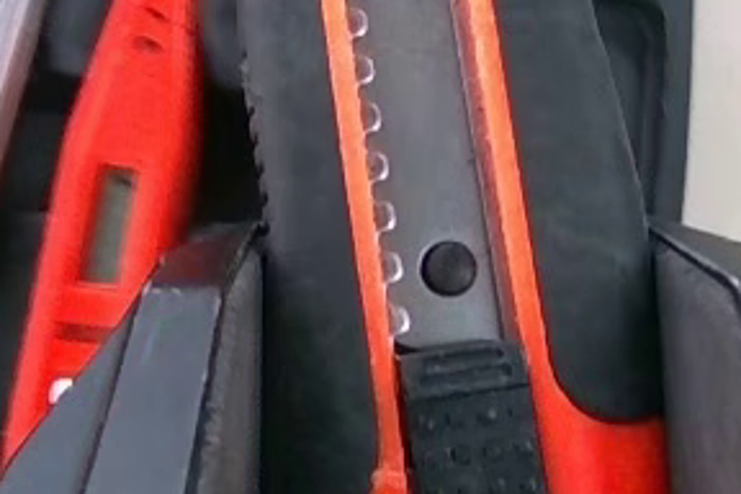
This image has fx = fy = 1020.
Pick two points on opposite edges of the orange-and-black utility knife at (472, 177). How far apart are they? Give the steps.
Physical span ≈ 3.7 cm
Opposite edges: (264, 185), (634, 172)
Span in the image = √((634 − 264)² + (185 − 172)²) = 370 px
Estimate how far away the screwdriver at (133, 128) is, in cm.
14.2
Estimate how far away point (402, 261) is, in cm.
9.8
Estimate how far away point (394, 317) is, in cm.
9.6
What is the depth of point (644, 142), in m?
0.14
